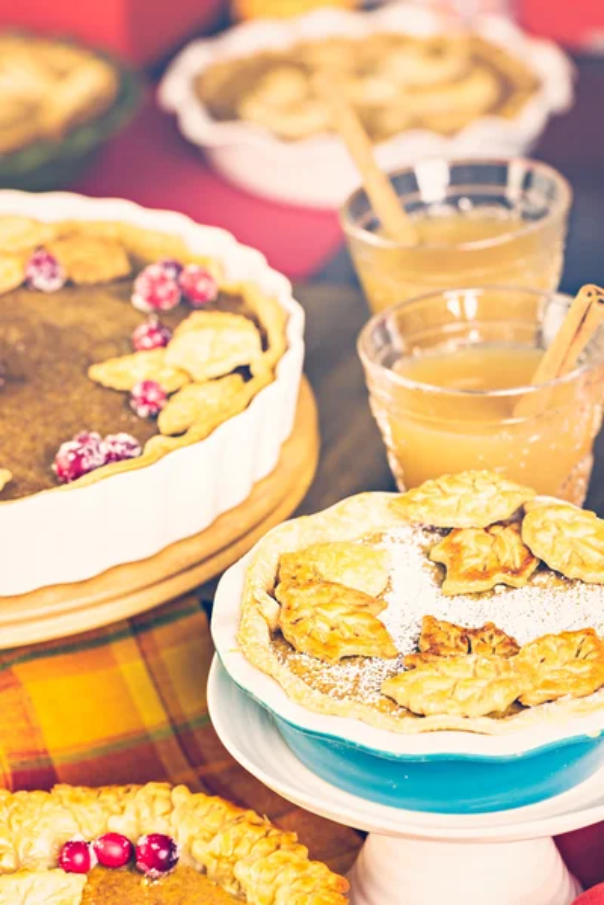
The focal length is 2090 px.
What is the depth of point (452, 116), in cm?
112.1
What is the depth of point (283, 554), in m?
0.757
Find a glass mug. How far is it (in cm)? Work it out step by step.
Location: (464, 228)
Endpoints: (352, 252), (570, 204)
Span in pixels = sqrt((570 - 352)^2 + (252 - 204)^2) = 223 px
True span: about 10.2 cm
Distance = focal length * true span / span in pixels = 2090 * 10.2 / 223 = 95.6 cm
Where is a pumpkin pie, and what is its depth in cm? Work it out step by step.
Location: (372, 85)
Endpoints: (197, 91), (535, 79)
Span in pixels = sqrt((535 - 197)^2 + (91 - 79)^2) = 338 px
True span: about 19.2 cm
Distance = focal length * true span / span in pixels = 2090 * 19.2 / 338 = 118.7 cm
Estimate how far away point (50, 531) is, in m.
0.780
